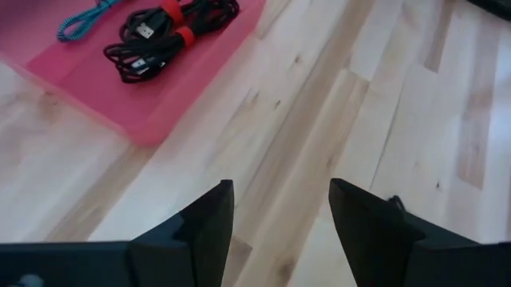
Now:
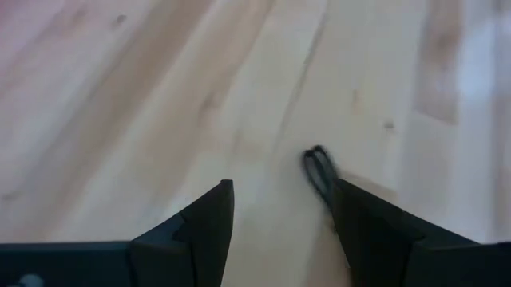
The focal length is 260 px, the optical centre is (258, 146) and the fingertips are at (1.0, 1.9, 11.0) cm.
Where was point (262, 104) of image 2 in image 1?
[361, 165]
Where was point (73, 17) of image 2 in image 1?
[253, 100]
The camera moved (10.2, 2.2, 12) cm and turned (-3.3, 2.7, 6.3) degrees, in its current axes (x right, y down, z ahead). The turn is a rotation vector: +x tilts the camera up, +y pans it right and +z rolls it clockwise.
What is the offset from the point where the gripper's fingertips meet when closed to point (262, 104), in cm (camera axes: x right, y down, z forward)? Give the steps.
Match in image 1: (361, 165)
Lens distortion: small
Corrected for the turn = (361, 165) rotated by (3.3, -2.7, -6.3) degrees = (348, 139)
Parallax in x = 348 - 262 = 86 px
Pixels from centre = 348 - 258 = 90 px
Depth = (focal length * move right - pixels from centre * move ahead) / parallax = (260 * 10.2 - 90 * 12) / 86 = (2652 - 1080) / 86 = 1572 / 86 = 18.3 cm
Right of the camera = (x - centre x) * depth / focal length = (262 - 258) * 18.3 / 260 = 0.3 cm
Down from the camera = (y - centre y) * depth / focal length = (104 - 146) * 18.3 / 260 = -3.0 cm
Offset = (right, down, depth) - fingertips = (0.3, -3.0, 18.3) - (1.0, 1.9, 11.0) = (-0.7, -4.9, 7.3) cm
Between the fingers? no
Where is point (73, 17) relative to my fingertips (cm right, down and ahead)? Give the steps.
Match in image 1: (253, 100)
Lens distortion: small
Corrected for the turn = (253, 100) rotated by (3.3, -2.7, -6.3) degrees = (235, 86)
Parallax in x = 235 - 73 = 162 px
Pixels from centre = 235 - 258 = -23 px
Depth = (focal length * move right - pixels from centre * move ahead) / parallax = (260 * 10.2 - (-23) * 12) / 162 = (2652 - (-276)) / 162 = 2928 / 162 = 18.1 cm
Right of the camera: about -13.0 cm
Down from the camera: about -9.1 cm
Offset = (right, down, depth) - fingertips = (-13.0, -9.1, 18.1) - (1.0, 1.9, 11.0) = (-14.0, -11.0, 7.1) cm
Between the fingers? no
